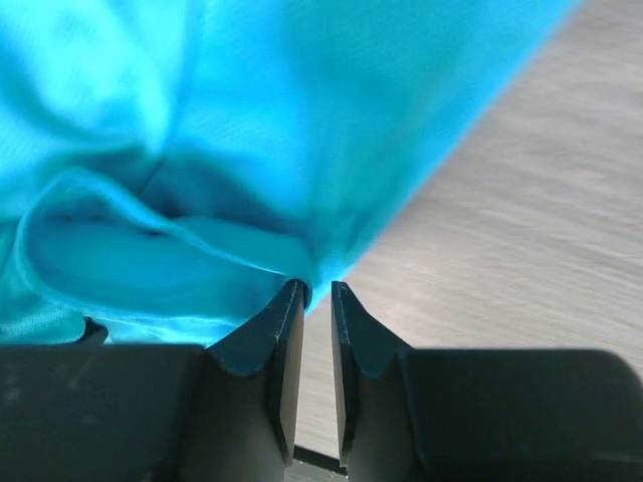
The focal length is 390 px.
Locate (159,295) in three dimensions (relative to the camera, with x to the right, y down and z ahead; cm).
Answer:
(-6.0, 2.0, 14.4)

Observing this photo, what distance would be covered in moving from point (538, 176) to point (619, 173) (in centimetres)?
2.3

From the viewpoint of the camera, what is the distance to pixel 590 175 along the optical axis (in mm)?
125

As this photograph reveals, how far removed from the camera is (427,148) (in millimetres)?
125

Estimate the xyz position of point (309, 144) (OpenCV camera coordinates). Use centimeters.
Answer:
(-0.4, -3.1, 12.6)

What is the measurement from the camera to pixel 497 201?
139 mm

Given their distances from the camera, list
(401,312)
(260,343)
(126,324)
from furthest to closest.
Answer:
1. (401,312)
2. (126,324)
3. (260,343)

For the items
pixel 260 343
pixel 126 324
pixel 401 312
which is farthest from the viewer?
pixel 401 312

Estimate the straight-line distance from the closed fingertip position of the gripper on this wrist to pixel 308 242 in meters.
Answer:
0.018

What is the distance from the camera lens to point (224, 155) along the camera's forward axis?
13.1cm

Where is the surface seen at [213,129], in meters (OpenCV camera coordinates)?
(-0.035, -0.035, 0.124)

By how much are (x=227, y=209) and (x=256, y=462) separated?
98 mm

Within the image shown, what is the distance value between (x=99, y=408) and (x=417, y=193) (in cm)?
12.7

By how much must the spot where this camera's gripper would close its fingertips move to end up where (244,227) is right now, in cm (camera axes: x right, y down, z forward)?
(-2.7, -2.3, 0.2)

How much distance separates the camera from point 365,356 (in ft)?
0.253

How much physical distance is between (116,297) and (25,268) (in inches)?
1.23

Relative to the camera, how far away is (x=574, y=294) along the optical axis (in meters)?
0.160

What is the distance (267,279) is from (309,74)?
3.04 inches

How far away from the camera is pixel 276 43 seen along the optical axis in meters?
0.103

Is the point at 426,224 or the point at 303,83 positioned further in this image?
the point at 426,224

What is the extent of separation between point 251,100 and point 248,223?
0.171 ft

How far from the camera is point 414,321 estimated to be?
19.3 centimetres

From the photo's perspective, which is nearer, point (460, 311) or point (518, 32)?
point (518, 32)

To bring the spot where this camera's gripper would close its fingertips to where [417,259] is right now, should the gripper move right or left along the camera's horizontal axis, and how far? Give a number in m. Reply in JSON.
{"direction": "right", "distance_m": 0.042}

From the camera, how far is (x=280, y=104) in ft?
0.382

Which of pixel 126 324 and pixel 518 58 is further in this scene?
pixel 126 324

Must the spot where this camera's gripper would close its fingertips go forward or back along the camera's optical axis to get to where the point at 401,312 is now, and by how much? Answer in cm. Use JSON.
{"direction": "forward", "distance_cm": 4.1}
